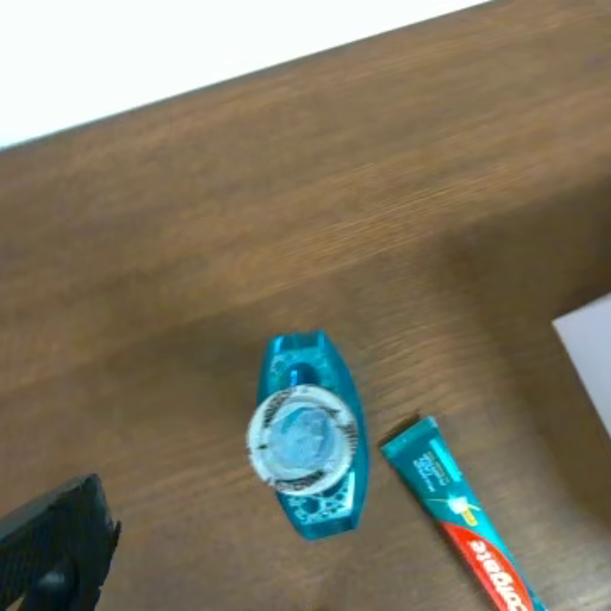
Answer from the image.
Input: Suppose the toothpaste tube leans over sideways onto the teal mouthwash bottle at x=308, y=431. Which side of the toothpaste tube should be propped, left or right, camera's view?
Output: Left
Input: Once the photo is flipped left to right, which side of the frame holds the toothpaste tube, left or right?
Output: Left
